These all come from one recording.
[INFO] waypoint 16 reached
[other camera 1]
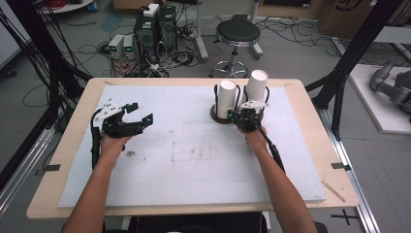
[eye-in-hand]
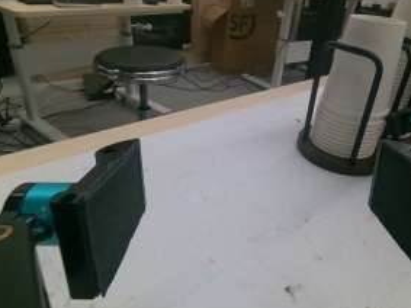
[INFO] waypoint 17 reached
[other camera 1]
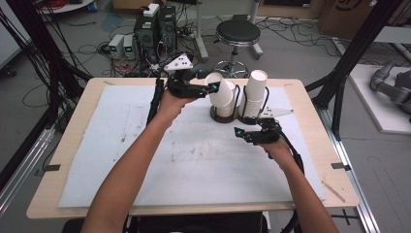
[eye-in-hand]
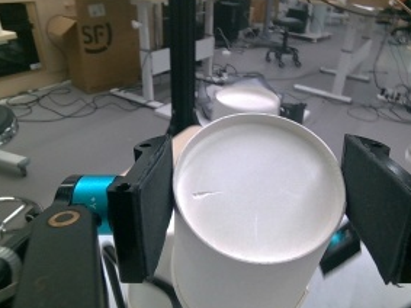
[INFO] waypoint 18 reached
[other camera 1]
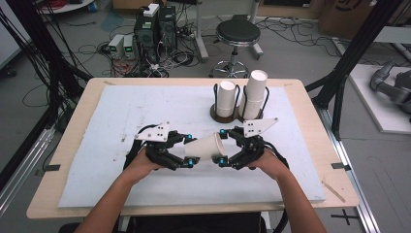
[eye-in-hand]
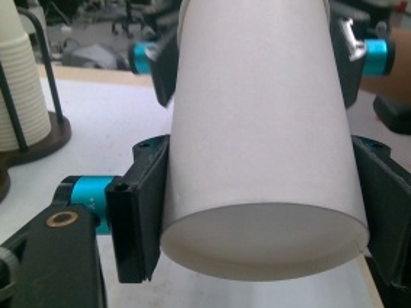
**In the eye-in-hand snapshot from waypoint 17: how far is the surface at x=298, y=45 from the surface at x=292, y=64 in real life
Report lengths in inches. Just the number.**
34.8

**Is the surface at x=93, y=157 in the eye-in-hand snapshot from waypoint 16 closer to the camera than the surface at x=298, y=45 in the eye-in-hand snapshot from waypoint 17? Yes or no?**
Yes

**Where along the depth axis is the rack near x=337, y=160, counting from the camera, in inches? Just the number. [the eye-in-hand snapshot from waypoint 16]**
13.1

